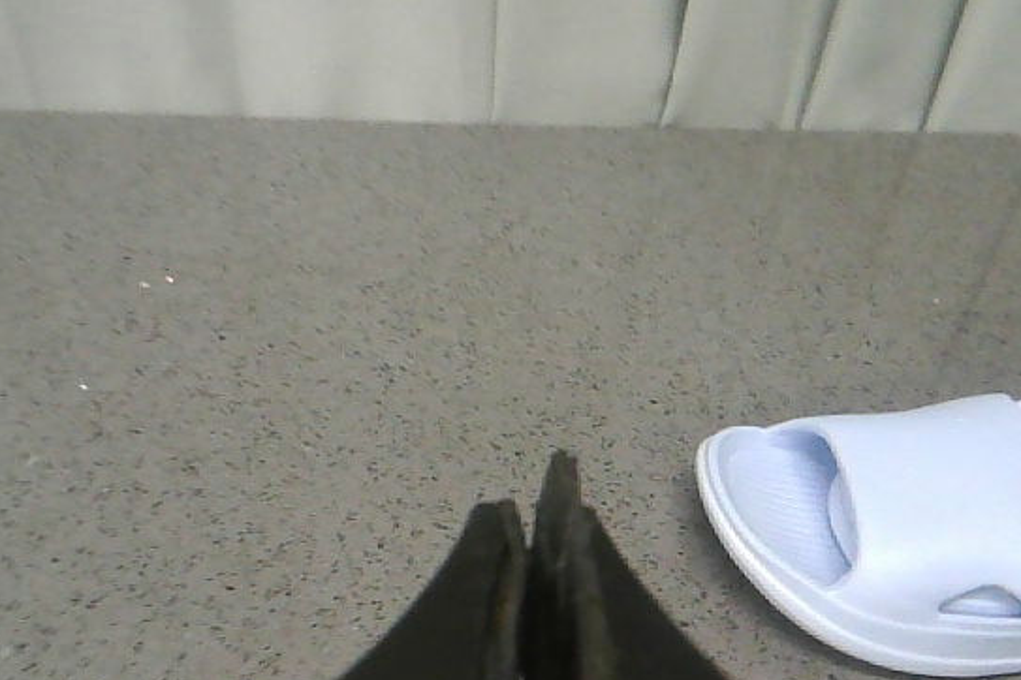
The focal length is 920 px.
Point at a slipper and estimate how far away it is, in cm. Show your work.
Pixel: (958, 536)
Edge pixels: (920, 408), (945, 675)
Apparent size = √((945 − 920)² + (675 − 408)²) = 268 px
True size ≈ 9.7 cm
Distance = focal length × true size ÷ apparent size = 920 × 9.7 ÷ 268 = 33.3 cm
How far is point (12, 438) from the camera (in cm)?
37.7
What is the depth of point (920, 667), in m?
0.32
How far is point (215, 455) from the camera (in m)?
0.38
